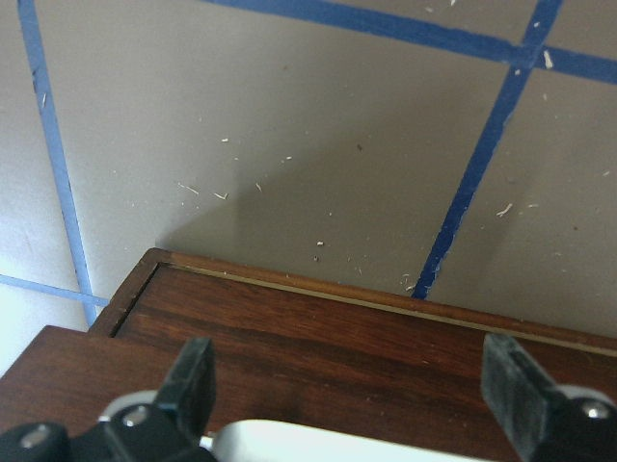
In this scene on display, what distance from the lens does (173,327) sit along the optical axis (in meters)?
0.255

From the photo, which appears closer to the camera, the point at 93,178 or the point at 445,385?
the point at 445,385

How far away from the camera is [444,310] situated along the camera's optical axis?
11.38 inches

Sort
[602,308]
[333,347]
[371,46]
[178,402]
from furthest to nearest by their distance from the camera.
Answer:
[602,308], [333,347], [371,46], [178,402]

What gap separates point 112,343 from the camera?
0.240 m

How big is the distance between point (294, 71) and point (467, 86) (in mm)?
83

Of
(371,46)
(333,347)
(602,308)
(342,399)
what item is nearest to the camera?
(371,46)

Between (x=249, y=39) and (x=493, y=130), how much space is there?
0.415 ft

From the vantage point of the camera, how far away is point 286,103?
0.758 ft

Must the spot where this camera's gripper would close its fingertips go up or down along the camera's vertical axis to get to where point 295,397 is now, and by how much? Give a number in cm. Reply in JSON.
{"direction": "down", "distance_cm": 4.7}

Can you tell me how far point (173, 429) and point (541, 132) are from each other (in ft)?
0.686

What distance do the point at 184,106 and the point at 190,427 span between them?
0.176 metres

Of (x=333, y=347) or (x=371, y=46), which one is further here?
(x=333, y=347)

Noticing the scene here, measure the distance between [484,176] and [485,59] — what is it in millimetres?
61

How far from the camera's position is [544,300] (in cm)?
28.3

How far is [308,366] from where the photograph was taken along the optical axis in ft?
0.811

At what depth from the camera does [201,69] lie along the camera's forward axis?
0.227 m

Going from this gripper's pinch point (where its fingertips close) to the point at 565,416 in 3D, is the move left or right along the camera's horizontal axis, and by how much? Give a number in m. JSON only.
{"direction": "right", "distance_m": 0.040}

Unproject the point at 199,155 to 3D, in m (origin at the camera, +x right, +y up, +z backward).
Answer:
(-0.067, 0.043, -0.258)

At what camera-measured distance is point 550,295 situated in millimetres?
279

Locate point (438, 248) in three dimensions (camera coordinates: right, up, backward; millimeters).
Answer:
(73, -11, -271)

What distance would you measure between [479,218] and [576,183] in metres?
0.051

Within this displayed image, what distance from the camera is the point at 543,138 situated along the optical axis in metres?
0.221

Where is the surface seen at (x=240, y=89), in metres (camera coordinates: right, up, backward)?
(-0.039, 0.072, -0.230)

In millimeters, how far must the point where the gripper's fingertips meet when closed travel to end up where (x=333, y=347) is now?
104

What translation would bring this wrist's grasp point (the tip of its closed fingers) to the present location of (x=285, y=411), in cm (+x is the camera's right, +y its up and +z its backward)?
(-2.7, -5.1, -6.4)
